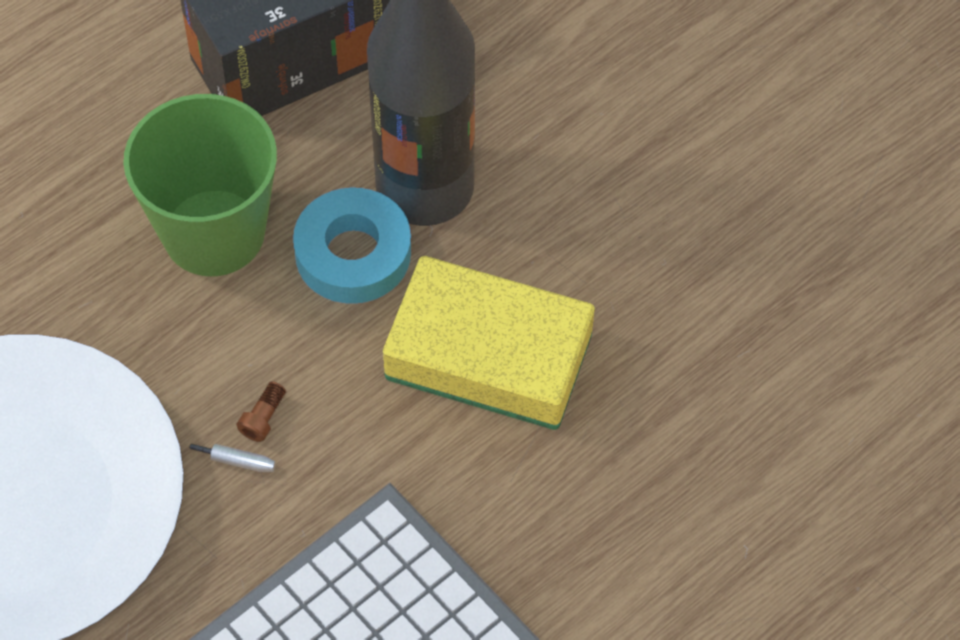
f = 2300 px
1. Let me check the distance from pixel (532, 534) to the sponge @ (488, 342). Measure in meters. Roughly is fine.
0.1 meters.
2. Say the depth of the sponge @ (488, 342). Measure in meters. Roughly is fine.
1.3 meters.
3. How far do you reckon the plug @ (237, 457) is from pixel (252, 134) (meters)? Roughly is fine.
0.2 meters.
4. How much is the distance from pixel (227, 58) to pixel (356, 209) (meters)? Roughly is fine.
0.1 meters.
